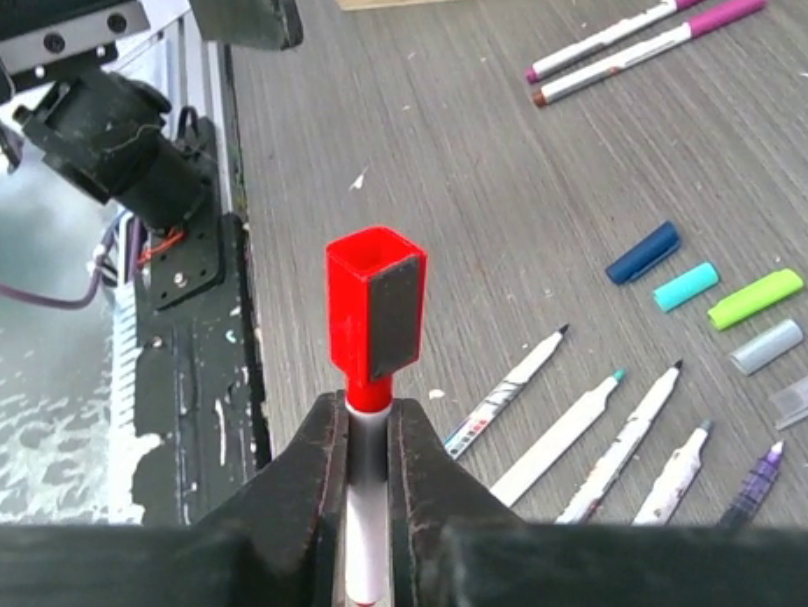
1. The turquoise cap at x=698, y=278 — how far ahead of the fingertips along the approach axis, in millimetres? Use a full sentence.
To be level with the turquoise cap at x=698, y=278, the gripper must still advance 156 mm.
2. What lateral offset do the fingertips have to make up to be aligned with the turquoise cap at x=698, y=278, in millimetres? Use a full sentence.
Seen from the wrist camera, the turquoise cap at x=698, y=278 is offset from the fingertips by 161 mm right.
3. Compare the grey cap at x=768, y=346 and the red cap at x=375, y=269: which is nearer the fingertips? Use a full sentence.
Between the grey cap at x=768, y=346 and the red cap at x=375, y=269, the closer to the fingers is the red cap.
4. What distance is the dark blue cap at x=663, y=241 from the camera at, in millimetres? Use a full sentence.
The dark blue cap at x=663, y=241 lies at roughly 358 mm from the camera.
5. In the photo, does the dark blue cap at x=663, y=241 appear to the left of the hand? Reply YES or NO.
NO
